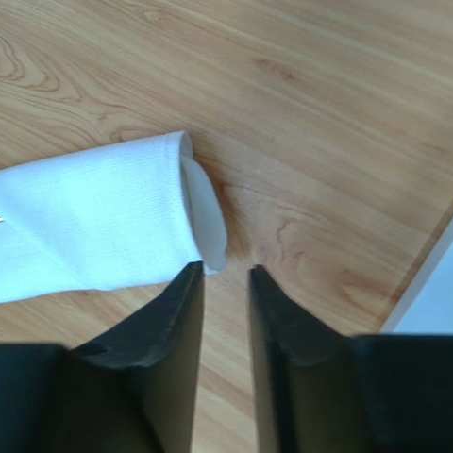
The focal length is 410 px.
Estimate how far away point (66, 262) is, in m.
0.24
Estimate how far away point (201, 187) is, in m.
0.21
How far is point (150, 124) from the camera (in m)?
0.24
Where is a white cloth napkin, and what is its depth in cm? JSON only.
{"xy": [109, 208], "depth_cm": 22.2}
